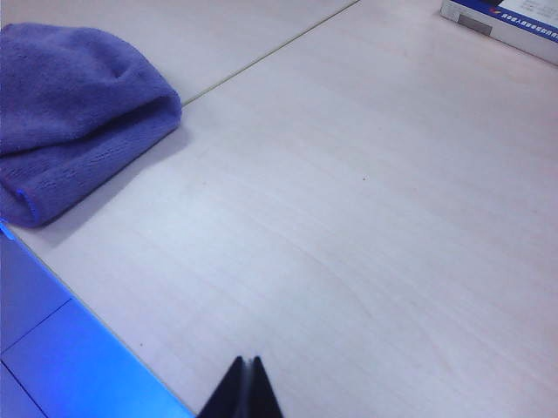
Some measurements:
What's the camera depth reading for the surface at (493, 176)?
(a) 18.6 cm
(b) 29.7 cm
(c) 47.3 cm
b
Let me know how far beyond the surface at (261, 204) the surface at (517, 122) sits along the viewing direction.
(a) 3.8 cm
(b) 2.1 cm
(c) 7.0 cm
c
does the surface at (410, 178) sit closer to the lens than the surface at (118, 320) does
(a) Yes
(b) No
b
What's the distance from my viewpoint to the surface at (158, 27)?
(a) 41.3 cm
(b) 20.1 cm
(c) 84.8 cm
a
